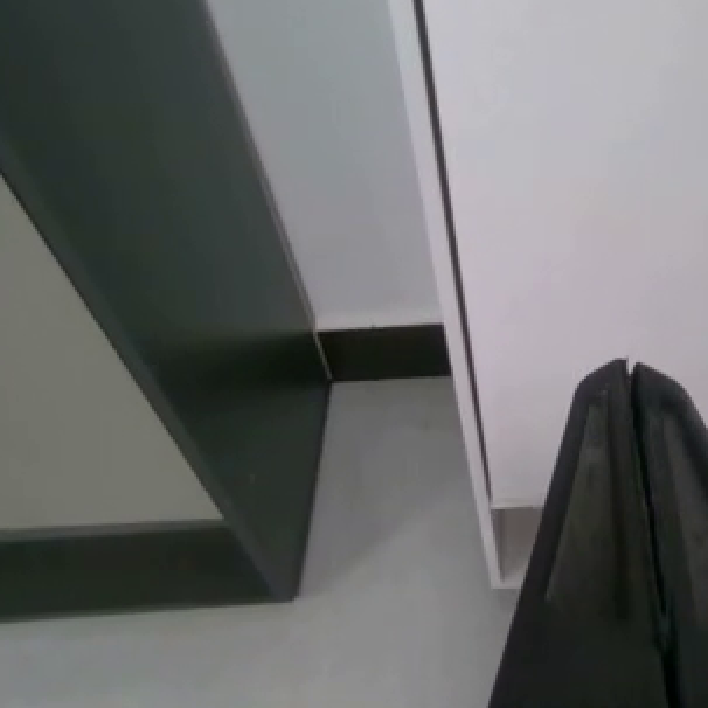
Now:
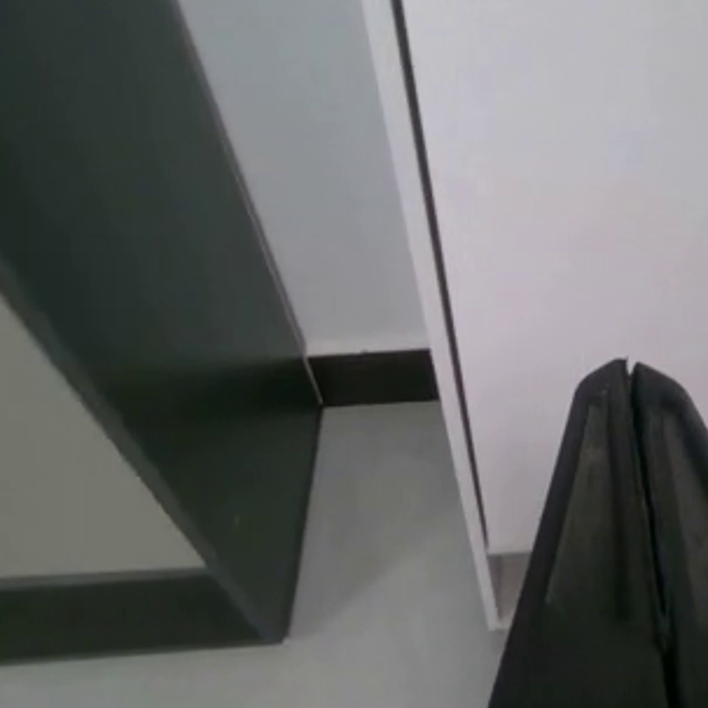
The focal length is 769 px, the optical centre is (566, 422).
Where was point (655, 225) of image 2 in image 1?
[646, 180]
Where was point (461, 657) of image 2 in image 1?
[465, 616]
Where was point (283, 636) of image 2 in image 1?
[294, 595]
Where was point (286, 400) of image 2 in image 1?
[291, 376]
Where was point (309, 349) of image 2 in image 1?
[319, 323]
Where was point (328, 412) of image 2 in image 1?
[337, 386]
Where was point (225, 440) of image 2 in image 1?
[242, 402]
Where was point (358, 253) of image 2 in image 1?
[367, 230]
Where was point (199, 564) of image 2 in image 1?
[218, 516]
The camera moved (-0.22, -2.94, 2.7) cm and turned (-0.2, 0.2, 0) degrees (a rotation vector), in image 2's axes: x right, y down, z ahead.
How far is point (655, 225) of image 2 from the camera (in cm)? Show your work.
Same point in image 1: (646, 180)
Lens distortion: small
With the camera's turn undone = (646, 180) rotated by (0.2, -0.2, 0) degrees = (643, 177)
Parallax in y = 177 − 225 = -48 px
Pixels from centre = 177 − 422 = -245 px
Depth = (focal length × move down − pixels from centre × move ahead) / parallax = (769 × (-2.94) − (-245) × 2.7) / (-48) = (-2260.86 − (-661.5)) / (-48) = -1599.36 / (-48) = 33.3 cm
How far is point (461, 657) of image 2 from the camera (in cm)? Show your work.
Same point in image 1: (465, 616)
Lens distortion: small
With the camera's turn undone = (465, 616) rotated by (0.2, -0.2, 0) degrees = (462, 613)
Parallax in y = 613 − 657 = -44 px
Pixels from centre = 613 − 422 = 191 px
Depth = (focal length × move down − pixels from centre × move ahead) / parallax = (769 × (-2.94) − 191 × 2.7) / (-44) = (-2260.86 − 515.7) / (-44) = -2776.56 / (-44) = 63.1 cm
